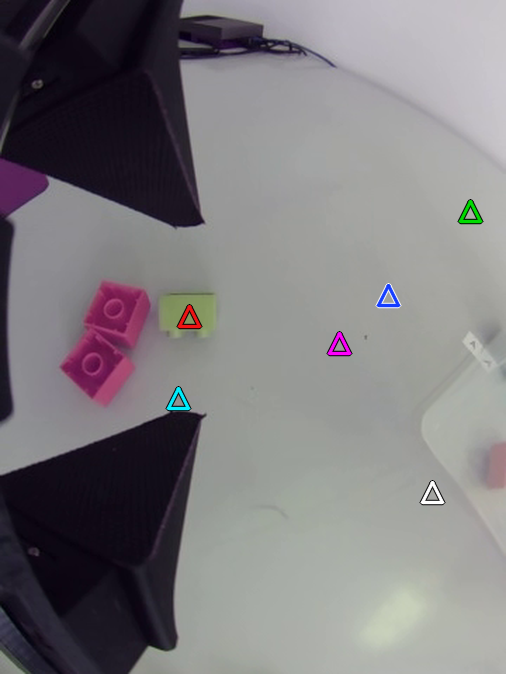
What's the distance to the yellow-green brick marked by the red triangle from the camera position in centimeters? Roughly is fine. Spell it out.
Seventeen centimetres
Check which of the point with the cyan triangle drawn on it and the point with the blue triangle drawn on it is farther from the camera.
The point with the blue triangle drawn on it
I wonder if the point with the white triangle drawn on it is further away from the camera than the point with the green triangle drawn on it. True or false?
False
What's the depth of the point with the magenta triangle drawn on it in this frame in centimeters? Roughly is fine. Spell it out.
Twenty centimetres
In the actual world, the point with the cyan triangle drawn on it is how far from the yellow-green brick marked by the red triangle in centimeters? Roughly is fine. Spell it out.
Five centimetres
